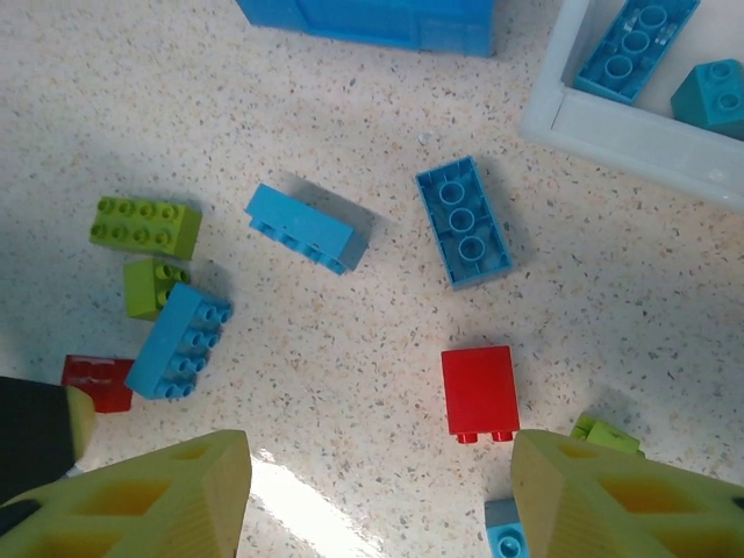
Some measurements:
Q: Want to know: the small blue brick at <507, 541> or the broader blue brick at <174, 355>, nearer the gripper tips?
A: small blue brick
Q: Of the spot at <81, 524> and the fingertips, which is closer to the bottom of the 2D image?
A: the spot at <81, 524>
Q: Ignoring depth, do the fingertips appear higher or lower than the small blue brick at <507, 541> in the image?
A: higher
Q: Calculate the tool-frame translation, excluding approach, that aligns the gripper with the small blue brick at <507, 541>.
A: 5.4 cm right / 10.7 cm down
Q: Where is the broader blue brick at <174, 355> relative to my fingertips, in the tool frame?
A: 11.0 cm left / 7.2 cm down / 13.6 cm forward
